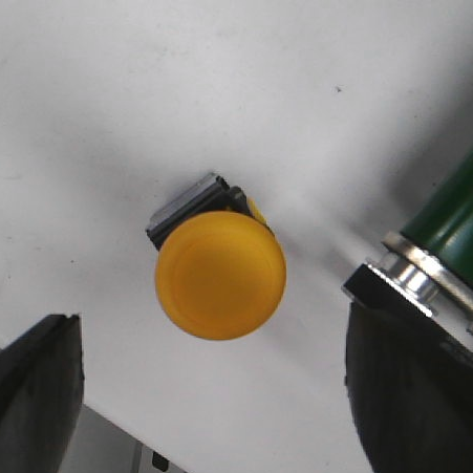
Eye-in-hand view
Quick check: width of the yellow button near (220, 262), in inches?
~1.5 in

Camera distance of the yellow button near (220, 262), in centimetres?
~14.4 cm

